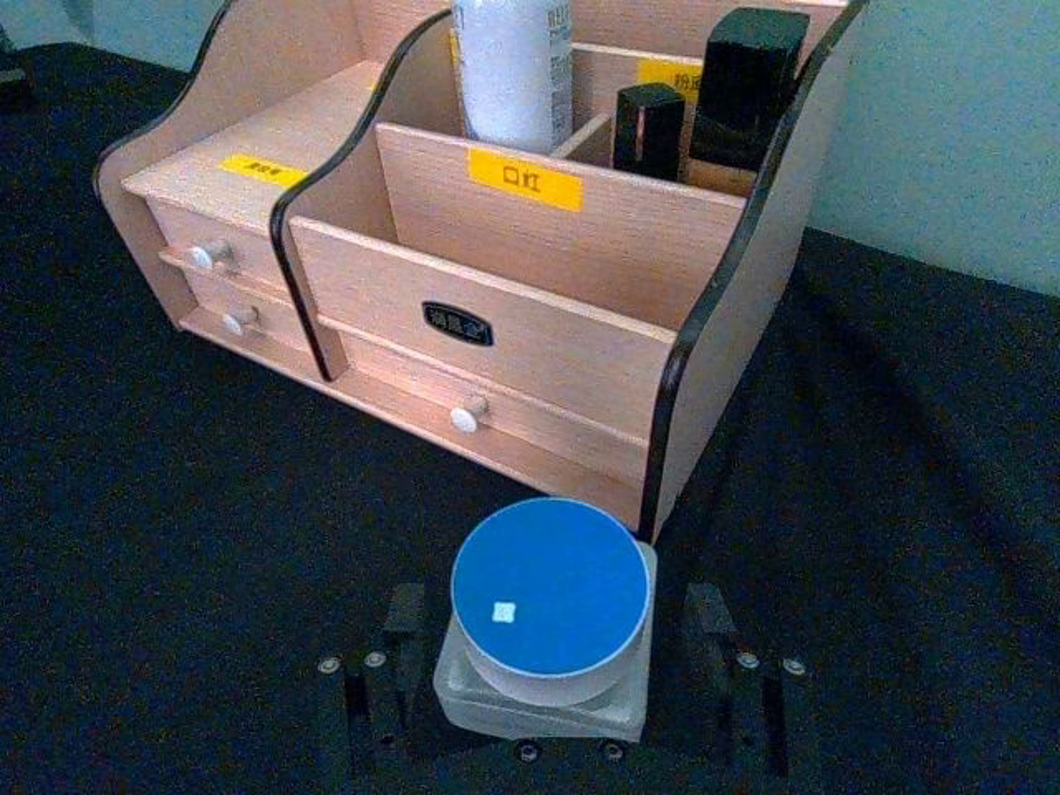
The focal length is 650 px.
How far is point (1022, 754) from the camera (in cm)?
19.0
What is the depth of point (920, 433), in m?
0.270
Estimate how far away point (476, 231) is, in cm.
28.2
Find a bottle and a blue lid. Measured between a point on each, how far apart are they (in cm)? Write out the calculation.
Bottle: at (517, 86), depth ≈ 24.3 cm
Blue lid: at (532, 554), depth ≈ 16.8 cm
Difference in the image plane ≈ 15.7 cm
Depth difference = 24.3 - 16.8 = 7.5 cm
Straight-line distance = sqrt(difference in the image plane^2 + depth difference^2) = sqrt(15.7^2 + 7.5^2) = 17.4 cm
